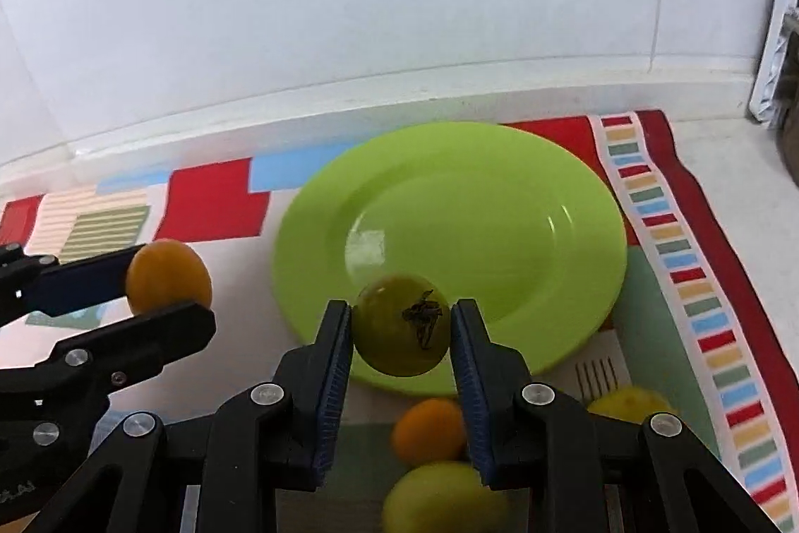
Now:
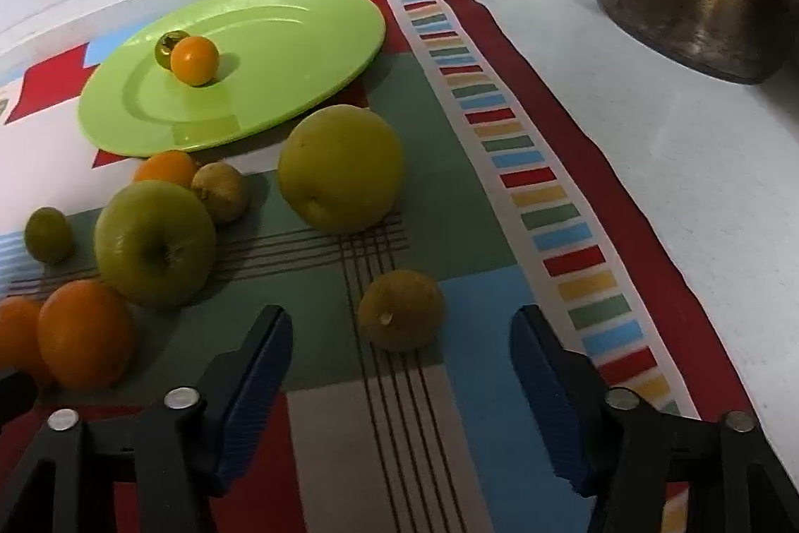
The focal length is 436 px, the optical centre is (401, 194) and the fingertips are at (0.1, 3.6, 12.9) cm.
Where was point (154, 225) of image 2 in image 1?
[473, 526]
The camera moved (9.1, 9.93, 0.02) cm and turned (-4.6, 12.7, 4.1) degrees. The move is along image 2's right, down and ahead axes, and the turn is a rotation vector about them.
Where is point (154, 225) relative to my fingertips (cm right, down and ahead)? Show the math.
Match in image 1: (473, 526)
Lens distortion: too large to triangulate
Depth by eye ≈ 13.5 cm
Right of the camera ≈ -8.6 cm
Down from the camera ≈ 1.1 cm
From the fingertips = (right, down, depth) - fingertips = (-8.6, 1.1, 13.5) - (0.1, 3.6, 12.9) = (-8.7, -2.5, 0.6) cm
Between the fingers? no
